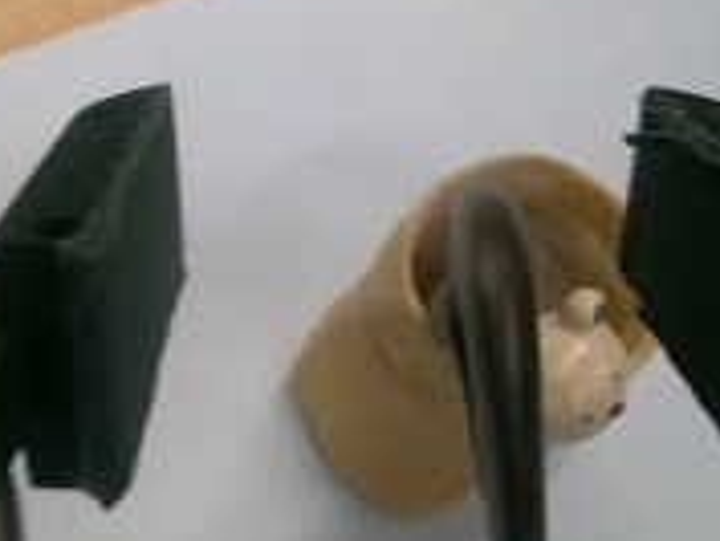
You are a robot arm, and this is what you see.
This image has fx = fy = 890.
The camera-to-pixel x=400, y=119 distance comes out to 0.329 m.
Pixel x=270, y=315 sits 0.274 m from the camera.
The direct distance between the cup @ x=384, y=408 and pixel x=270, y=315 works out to 0.067 m.
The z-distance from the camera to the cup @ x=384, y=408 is 0.221 m.
